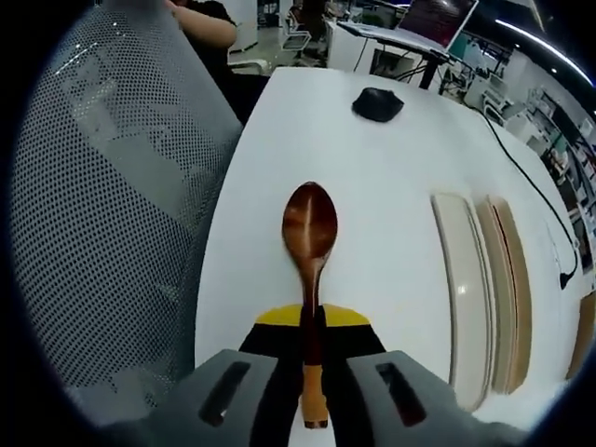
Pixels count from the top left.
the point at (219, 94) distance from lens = 18.1 centimeters
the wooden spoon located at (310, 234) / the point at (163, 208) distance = 12.4 centimeters
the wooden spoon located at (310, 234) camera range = 14.0 centimeters
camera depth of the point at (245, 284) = 12.8 centimeters
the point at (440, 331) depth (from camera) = 11.0 centimeters
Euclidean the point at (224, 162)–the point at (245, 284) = 14.6 centimeters
